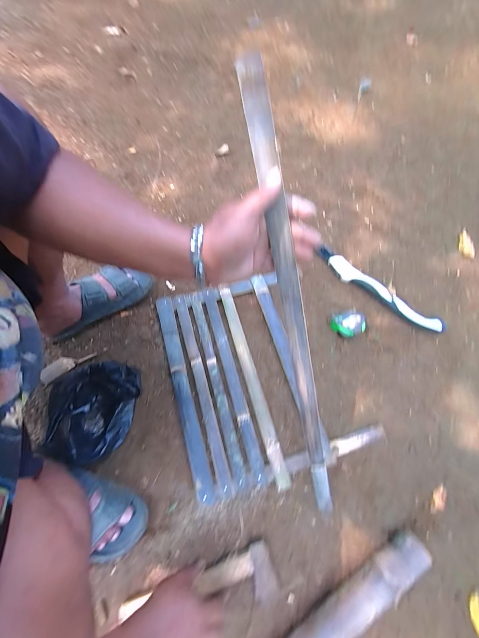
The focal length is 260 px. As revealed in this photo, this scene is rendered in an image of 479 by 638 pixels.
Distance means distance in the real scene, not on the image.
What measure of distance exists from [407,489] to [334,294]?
46.9cm

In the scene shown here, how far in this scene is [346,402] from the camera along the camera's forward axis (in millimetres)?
611

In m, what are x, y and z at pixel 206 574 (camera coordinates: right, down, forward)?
(-0.060, 0.465, 0.475)

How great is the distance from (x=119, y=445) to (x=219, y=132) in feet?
3.506

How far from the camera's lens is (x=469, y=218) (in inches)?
32.25

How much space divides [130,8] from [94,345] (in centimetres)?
177.1

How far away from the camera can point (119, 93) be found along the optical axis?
990 millimetres

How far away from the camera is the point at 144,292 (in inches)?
25.83

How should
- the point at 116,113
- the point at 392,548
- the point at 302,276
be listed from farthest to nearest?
the point at 116,113
the point at 302,276
the point at 392,548

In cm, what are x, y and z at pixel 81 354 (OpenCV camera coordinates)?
(-38.0, 8.6, 62.7)

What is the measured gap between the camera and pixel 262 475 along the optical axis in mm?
544

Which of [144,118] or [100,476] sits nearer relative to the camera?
[100,476]

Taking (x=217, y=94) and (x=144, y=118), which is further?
(x=217, y=94)

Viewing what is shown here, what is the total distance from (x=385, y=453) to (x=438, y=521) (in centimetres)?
14.7

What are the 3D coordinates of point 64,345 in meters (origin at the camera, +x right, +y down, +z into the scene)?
(-0.427, 0.066, 0.638)

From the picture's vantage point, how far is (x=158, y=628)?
366 mm

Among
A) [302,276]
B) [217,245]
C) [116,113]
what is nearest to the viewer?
[217,245]

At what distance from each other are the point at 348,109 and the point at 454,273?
78.3 cm

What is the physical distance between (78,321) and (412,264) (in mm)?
907

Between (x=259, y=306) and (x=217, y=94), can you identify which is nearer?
(x=259, y=306)

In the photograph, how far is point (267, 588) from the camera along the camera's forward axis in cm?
48.3

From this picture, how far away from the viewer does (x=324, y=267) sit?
0.747 m

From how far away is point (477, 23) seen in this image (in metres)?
1.105
